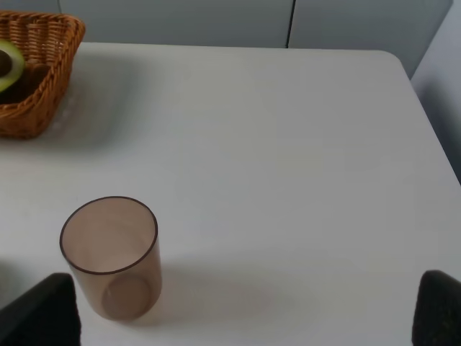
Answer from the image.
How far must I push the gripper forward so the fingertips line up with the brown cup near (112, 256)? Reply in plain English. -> The gripper's remaining advance to be level with the brown cup near (112, 256) is 23.2cm.
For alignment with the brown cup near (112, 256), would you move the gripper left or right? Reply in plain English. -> To line up with the brown cup near (112, 256), the gripper must shift left.
